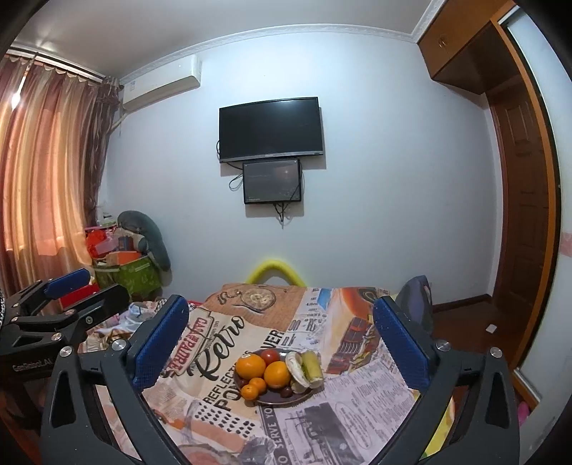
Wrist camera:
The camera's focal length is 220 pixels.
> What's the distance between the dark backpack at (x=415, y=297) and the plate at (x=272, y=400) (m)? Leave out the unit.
1.36
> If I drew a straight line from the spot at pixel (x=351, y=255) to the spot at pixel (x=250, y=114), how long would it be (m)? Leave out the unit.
1.24
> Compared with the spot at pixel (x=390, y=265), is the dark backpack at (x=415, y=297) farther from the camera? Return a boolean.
False
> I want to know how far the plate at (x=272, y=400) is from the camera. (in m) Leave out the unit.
0.36
